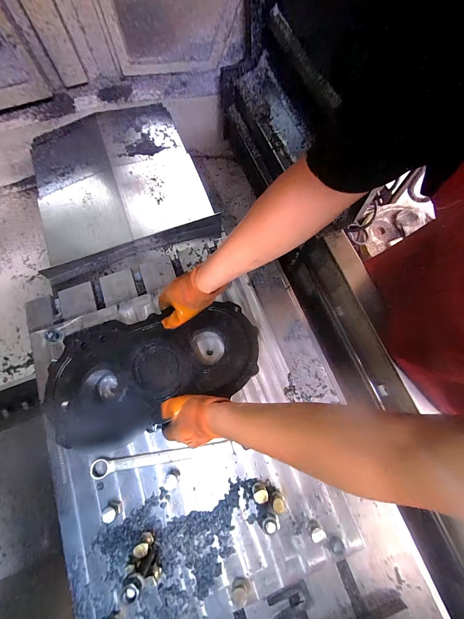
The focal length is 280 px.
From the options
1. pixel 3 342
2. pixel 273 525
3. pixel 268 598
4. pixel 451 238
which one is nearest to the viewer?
pixel 273 525

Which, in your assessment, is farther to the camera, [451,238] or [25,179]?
[25,179]

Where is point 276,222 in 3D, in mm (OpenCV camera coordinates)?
(63, -122, 392)

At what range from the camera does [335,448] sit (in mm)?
320

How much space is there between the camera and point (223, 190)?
1.267 m

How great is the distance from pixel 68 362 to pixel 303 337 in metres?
0.489

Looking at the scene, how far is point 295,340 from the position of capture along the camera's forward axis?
632 mm

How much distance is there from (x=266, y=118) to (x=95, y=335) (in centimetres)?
86.1

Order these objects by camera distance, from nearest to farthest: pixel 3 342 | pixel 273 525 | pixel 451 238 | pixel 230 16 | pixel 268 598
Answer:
pixel 273 525 → pixel 268 598 → pixel 451 238 → pixel 230 16 → pixel 3 342

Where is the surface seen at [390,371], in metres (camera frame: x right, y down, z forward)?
(0.442, 0.175, 0.782)

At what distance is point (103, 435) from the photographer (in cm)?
52.3

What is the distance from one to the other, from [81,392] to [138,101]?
1.092 m

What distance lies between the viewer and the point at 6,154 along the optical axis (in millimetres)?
1106

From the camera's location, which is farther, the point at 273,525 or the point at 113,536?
the point at 113,536

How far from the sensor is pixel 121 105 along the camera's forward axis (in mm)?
1066

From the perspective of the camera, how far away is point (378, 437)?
1.002 ft

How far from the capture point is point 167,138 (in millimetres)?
1000

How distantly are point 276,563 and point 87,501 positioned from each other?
1.165 ft

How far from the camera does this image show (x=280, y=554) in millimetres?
494

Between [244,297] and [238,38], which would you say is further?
[238,38]

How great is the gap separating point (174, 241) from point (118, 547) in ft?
2.311

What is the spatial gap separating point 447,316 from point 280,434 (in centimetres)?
52.4

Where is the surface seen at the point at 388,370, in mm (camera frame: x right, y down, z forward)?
(438, 172, 785)
